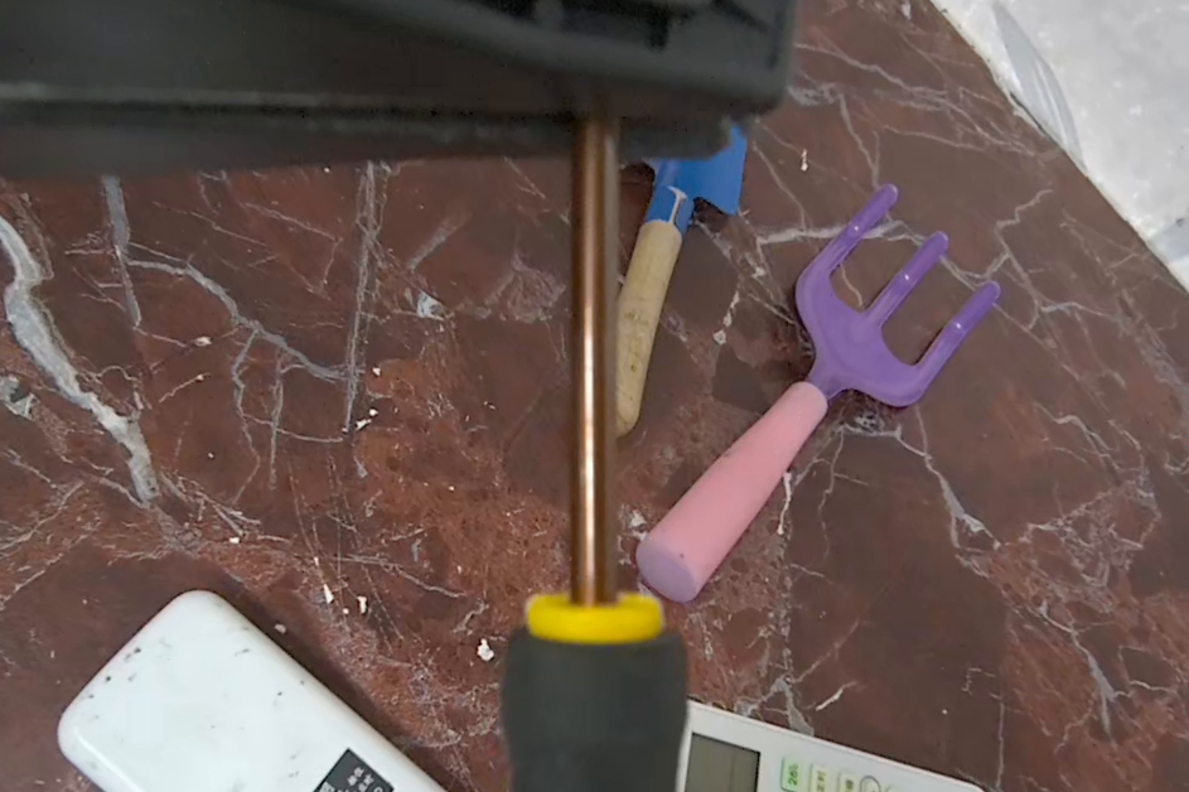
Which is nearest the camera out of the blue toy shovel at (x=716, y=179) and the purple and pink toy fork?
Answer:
The purple and pink toy fork
